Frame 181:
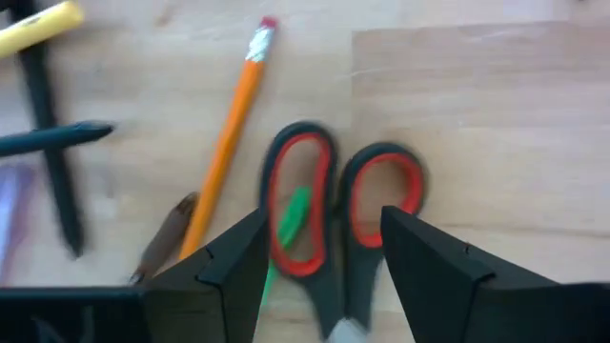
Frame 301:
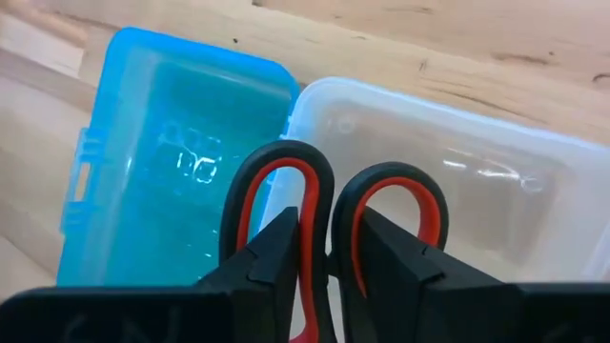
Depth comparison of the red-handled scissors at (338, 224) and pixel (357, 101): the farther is pixel (357, 101).
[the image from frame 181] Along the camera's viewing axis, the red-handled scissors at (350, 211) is 15 centimeters out.
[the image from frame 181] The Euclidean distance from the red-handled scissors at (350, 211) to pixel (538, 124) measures 9 centimeters.
